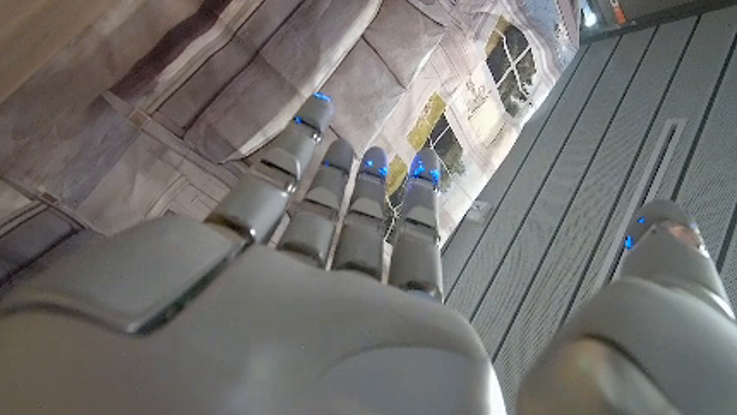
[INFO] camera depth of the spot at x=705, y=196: 133.4 cm
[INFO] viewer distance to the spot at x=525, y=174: 210.0 cm
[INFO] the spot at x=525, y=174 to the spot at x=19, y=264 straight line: 205.8 cm
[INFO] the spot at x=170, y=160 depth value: 68.4 cm
